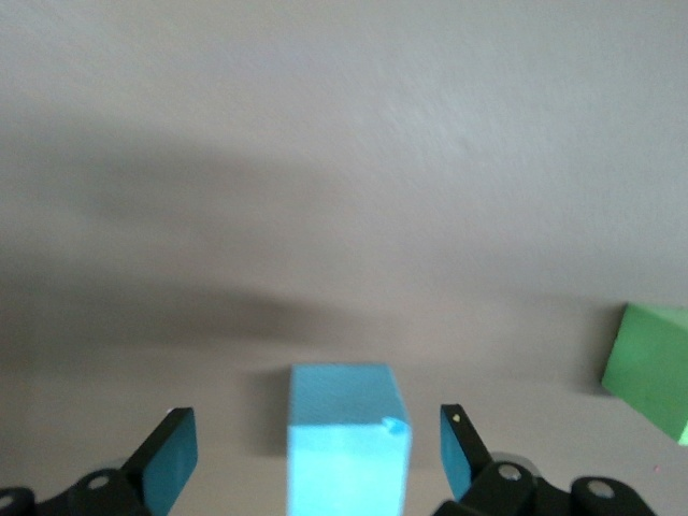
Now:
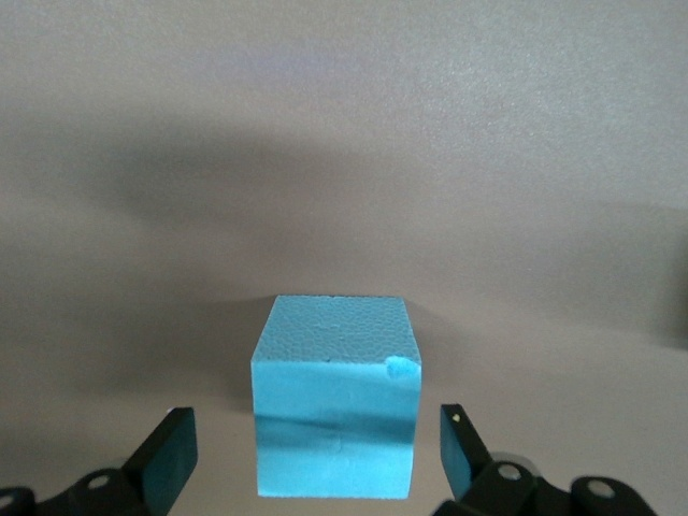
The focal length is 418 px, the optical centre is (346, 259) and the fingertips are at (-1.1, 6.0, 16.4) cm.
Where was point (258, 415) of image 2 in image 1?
[293, 465]
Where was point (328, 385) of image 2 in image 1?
[343, 442]
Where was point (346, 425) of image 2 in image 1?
[355, 471]
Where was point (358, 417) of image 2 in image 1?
[364, 464]
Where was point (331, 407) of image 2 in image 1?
[345, 458]
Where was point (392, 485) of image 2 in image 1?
[388, 511]
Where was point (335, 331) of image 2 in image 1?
[344, 397]
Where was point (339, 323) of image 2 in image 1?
[345, 389]
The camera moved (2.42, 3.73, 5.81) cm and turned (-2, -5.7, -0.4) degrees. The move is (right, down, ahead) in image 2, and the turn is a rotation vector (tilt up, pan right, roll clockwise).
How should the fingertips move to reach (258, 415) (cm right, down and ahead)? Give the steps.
In image 1: (293, 465)
Lens distortion: small
Without the rotation = (293, 465) rotated by (2, 5.7, 0.4) degrees = (334, 445)
Disparity in x = 334 - 258 = 76 px
Pixels from centre = 334 - 346 = -12 px
Depth = (focal length * move right - pixels from centre * move ahead) / disparity = (418 * 2.42 - (-12) * 5.81) / 76 = (1011.56 - (-69.72)) / 76 = 1081.28 / 76 = 14.2 cm
Right of the camera = (x - centre x) * depth / focal length = (258 - 346) * 14.2 / 418 = -3.0 cm
Down from the camera = (y - centre y) * depth / focal length = (415 - 259) * 14.2 / 418 = 5.3 cm
From the fingertips = (right, down, depth) - fingertips = (-3.0, 5.3, 14.2) - (-1.1, 6.0, 16.4) = (-1.9, -0.7, -2.2) cm
Between the fingers? yes
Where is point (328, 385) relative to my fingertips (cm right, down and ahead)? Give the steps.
In image 1: (343, 442)
Lens distortion: small
Without the rotation = (343, 442) rotated by (2, 5.7, 0.4) degrees = (383, 426)
Disparity in x = 383 - 328 = 55 px
Pixels from centre = 383 - 346 = 37 px
Depth = (focal length * move right - pixels from centre * move ahead) / disparity = (418 * 2.42 - 37 * 5.81) / 55 = (1011.56 - 214.97) / 55 = 796.59 / 55 = 14.5 cm
Right of the camera = (x - centre x) * depth / focal length = (328 - 346) * 14.5 / 418 = -0.6 cm
Down from the camera = (y - centre y) * depth / focal length = (385 - 259) * 14.5 / 418 = 4.4 cm
From the fingertips = (right, down, depth) - fingertips = (-0.6, 4.4, 14.5) - (-1.1, 6.0, 16.4) = (0.5, -1.6, -1.9) cm
Between the fingers? maybe
